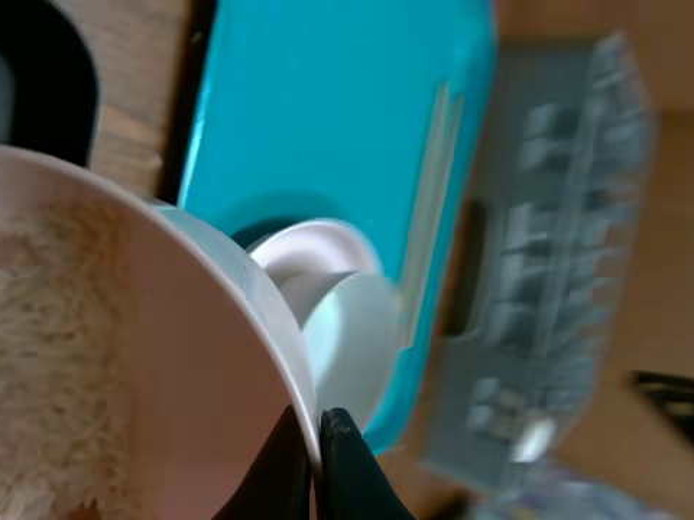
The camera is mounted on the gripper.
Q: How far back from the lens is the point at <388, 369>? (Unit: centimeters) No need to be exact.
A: 33 cm
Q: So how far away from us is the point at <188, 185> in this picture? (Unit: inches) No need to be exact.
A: 9 in
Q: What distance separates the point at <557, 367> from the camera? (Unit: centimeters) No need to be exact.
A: 89 cm
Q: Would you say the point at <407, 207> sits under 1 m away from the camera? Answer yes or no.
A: Yes
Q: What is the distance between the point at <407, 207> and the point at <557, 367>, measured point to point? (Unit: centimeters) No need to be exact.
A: 64 cm
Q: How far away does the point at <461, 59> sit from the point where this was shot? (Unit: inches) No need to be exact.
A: 17 in
